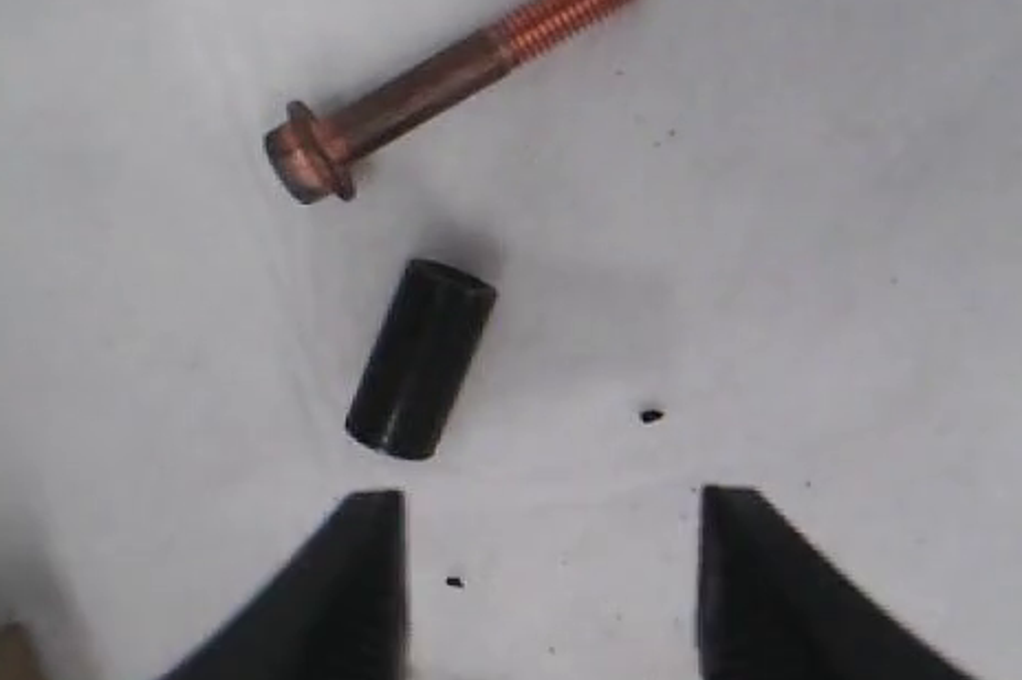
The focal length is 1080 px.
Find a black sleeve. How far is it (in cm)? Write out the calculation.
Position in the image: (421, 359)
Endpoints: (383, 451), (456, 269)
Span in pixels = √((456 − 383)² + (451 − 269)²) = 196 px
Real span ≈ 3.7 cm
Distance from the camera = focal length × real span / span in pixels = 1080 × 3.7 / 196 = 20.4 cm
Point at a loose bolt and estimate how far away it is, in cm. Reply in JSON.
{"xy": [452, 82], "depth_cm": 20.0}
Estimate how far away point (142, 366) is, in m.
0.22
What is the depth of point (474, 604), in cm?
21.8
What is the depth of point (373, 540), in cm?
10.2
